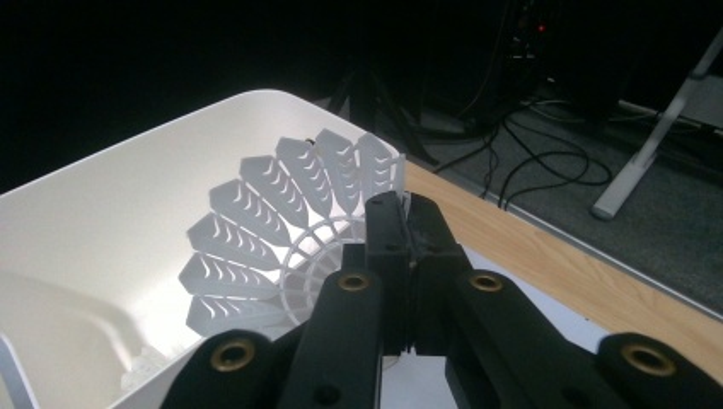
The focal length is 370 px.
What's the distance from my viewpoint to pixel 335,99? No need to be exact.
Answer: About 151 centimeters from the camera.
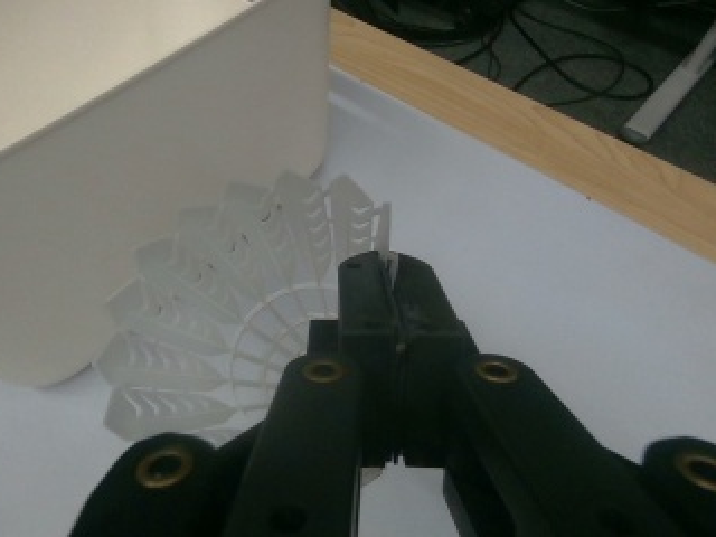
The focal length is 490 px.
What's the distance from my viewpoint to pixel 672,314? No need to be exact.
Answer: About 30 centimeters from the camera.
